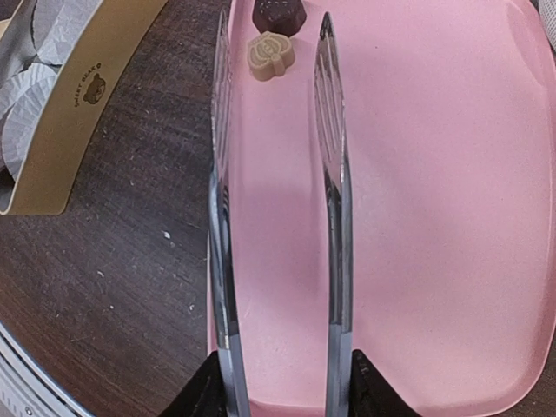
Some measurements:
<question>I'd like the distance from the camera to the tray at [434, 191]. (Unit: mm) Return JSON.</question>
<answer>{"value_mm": 147}</answer>
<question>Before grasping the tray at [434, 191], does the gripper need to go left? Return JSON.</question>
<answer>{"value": false}</answer>
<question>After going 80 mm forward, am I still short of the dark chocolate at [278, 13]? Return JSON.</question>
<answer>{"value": true}</answer>
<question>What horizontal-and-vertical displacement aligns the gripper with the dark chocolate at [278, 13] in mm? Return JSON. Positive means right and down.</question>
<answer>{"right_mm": -4, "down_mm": -129}</answer>
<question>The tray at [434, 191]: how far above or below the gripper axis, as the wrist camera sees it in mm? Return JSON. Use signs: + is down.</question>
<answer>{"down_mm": -36}</answer>
